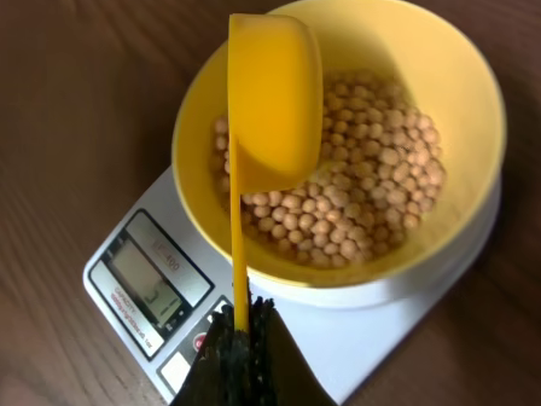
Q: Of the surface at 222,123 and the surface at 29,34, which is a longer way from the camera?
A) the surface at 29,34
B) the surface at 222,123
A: A
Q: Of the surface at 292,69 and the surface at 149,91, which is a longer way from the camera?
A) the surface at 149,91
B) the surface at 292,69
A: A
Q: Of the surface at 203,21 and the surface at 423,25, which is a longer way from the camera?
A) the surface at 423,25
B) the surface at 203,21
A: B
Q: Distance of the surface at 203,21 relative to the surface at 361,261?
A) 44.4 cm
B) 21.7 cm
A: B
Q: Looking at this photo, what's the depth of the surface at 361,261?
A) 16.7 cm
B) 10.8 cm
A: A
